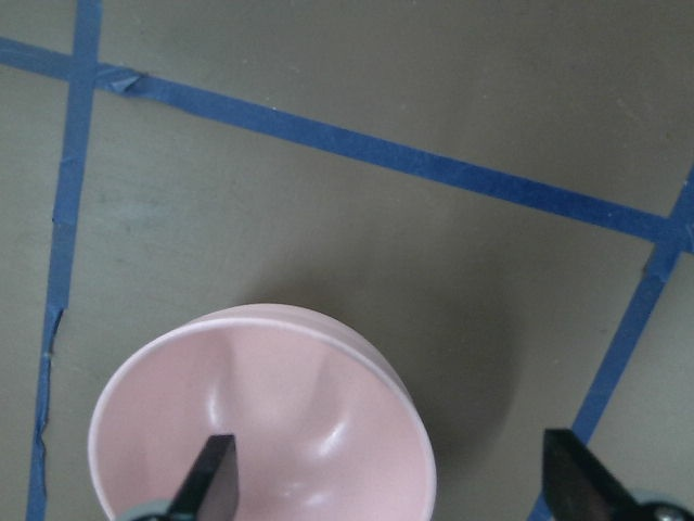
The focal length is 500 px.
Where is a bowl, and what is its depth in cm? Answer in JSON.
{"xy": [272, 434], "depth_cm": 22.7}
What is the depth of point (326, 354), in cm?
21.1
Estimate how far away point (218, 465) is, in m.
0.13
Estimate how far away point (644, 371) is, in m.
0.21
